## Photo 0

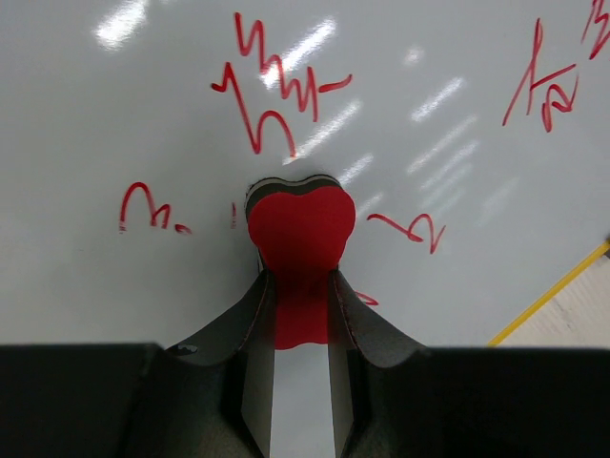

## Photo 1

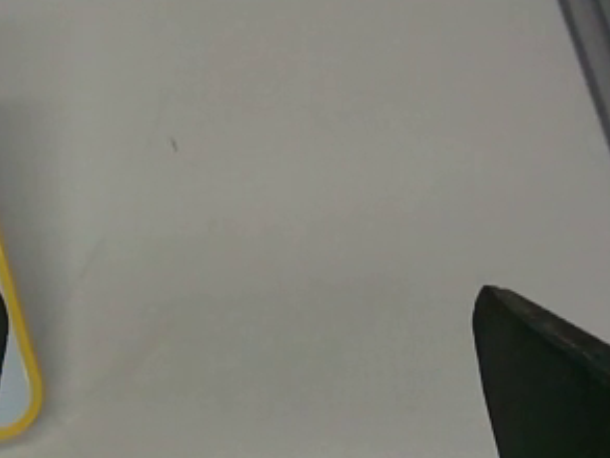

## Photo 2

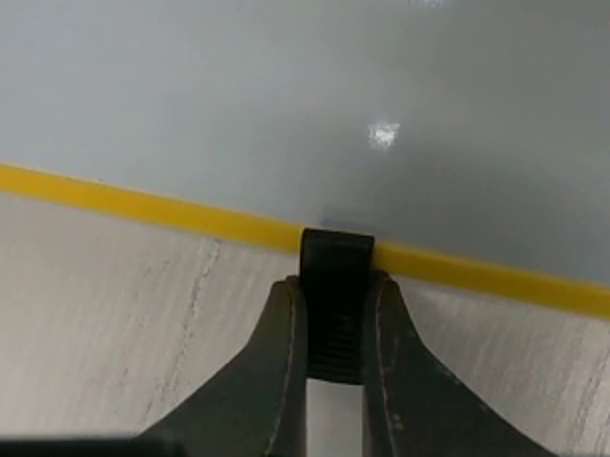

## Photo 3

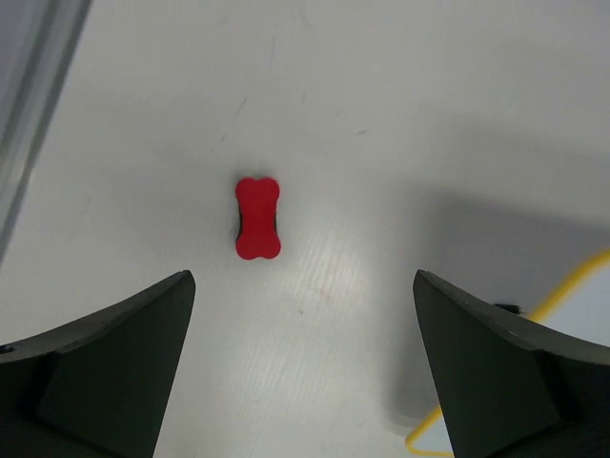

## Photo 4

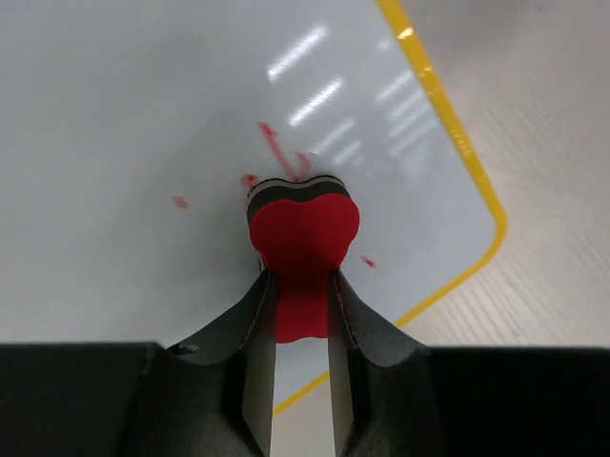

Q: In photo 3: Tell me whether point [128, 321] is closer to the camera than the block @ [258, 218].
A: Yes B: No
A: A
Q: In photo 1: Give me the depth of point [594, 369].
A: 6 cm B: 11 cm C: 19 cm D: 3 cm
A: B
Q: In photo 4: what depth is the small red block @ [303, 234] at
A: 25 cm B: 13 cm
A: B
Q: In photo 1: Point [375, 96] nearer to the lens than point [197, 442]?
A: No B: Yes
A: A
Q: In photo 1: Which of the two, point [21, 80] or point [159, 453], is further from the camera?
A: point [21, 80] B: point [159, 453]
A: A
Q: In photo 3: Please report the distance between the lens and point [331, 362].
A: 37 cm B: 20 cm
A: A
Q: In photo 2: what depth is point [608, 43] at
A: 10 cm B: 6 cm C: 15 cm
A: C
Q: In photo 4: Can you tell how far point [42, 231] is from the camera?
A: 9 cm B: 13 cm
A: B
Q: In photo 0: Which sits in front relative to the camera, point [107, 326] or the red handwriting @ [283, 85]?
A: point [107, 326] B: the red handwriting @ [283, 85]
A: B
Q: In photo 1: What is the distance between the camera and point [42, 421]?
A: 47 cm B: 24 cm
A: A
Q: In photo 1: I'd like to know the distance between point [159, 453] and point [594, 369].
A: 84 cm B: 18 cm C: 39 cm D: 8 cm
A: C
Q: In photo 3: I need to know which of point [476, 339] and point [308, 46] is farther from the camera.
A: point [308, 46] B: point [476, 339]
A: A
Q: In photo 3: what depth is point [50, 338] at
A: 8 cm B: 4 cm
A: A
